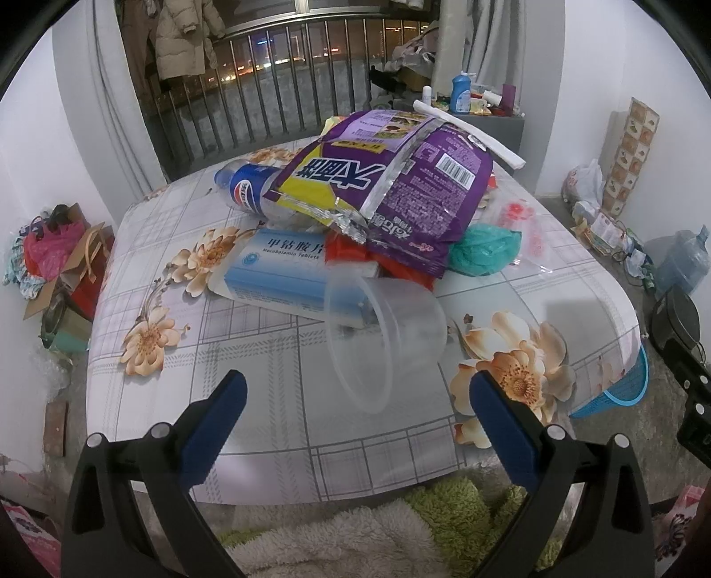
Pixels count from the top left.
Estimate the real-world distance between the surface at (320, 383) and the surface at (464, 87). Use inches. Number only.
47.6
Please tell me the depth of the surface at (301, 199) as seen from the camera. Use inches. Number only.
8.7
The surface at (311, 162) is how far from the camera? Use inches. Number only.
9.1
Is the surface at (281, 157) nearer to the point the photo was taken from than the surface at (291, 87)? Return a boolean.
true
